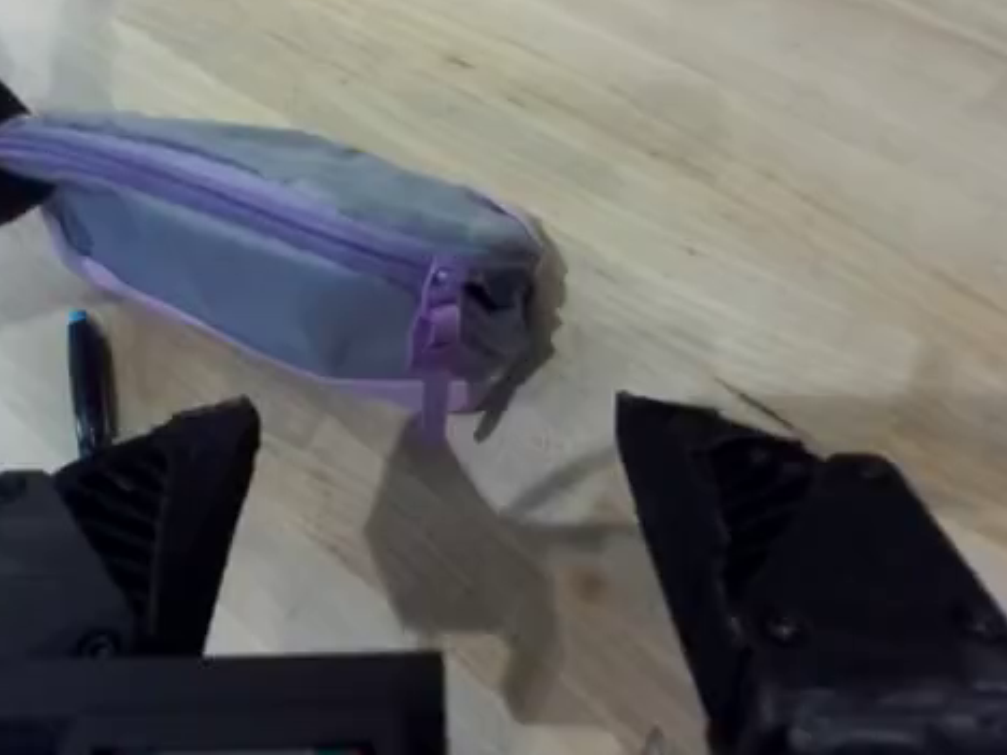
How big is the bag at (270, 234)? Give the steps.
Physical size ≈ 18.8 cm
Edge pixels: (5, 123), (531, 343)
Size in the image = √((531 - 5)² + (343 - 123)²) = 570 px
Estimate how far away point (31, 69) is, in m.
0.392
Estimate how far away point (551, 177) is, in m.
0.299
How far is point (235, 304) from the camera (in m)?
0.265
